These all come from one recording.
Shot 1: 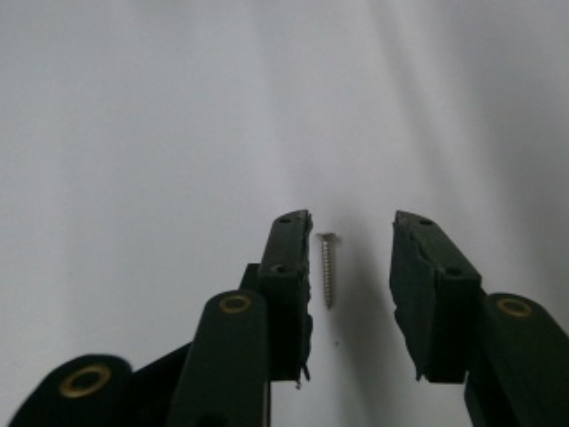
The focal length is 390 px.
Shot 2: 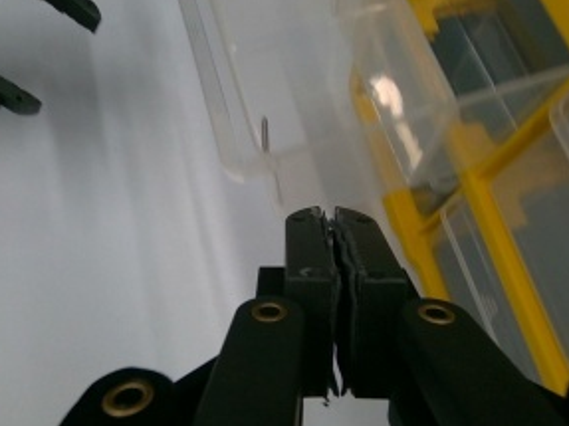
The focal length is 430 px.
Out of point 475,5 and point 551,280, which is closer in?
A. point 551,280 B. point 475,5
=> A.
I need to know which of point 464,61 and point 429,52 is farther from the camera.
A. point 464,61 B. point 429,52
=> A.
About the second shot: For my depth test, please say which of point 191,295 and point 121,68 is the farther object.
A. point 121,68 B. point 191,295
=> A.
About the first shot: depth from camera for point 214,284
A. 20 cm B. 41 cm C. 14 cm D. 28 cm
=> C.
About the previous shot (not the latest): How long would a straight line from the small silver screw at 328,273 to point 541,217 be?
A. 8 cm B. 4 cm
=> A.
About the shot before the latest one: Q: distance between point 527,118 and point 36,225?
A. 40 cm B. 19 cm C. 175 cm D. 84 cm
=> B.
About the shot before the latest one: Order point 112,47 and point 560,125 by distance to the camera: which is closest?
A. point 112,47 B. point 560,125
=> B.
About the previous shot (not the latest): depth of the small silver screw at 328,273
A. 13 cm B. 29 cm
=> A.
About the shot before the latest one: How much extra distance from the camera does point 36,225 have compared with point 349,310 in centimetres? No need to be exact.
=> 3 cm.
